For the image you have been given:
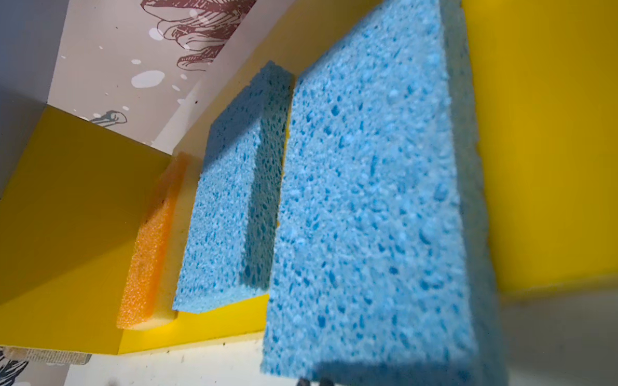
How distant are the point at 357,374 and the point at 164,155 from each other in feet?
1.20

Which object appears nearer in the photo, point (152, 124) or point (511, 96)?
point (511, 96)

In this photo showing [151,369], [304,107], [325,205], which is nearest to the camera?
[325,205]

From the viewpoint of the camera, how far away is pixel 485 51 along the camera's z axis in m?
0.10

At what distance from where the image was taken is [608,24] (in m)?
0.08

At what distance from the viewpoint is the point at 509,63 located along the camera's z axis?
9.3 cm

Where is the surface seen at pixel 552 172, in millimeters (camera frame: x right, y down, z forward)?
(55, -4, 77)

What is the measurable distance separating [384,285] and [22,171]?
0.35 metres

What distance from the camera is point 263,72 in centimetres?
19.6

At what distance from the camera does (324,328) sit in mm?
98

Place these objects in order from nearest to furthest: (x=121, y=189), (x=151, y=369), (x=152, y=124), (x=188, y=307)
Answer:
(x=188, y=307) → (x=151, y=369) → (x=121, y=189) → (x=152, y=124)

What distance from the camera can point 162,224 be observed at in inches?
9.74

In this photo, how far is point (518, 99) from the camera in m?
0.09

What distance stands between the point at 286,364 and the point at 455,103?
0.279ft

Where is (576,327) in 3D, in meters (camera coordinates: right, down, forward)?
(0.058, 0.027, 0.075)

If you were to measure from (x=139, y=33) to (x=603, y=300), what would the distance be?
21.21 inches

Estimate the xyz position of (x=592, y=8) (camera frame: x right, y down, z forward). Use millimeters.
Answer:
(67, -41, 81)

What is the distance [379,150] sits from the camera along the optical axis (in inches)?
3.97

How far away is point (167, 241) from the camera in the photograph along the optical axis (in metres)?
0.24

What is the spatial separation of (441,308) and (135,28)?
52.1cm

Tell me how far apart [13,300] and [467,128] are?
348mm

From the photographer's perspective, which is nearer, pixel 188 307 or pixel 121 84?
pixel 188 307

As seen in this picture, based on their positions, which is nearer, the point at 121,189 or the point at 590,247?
the point at 590,247
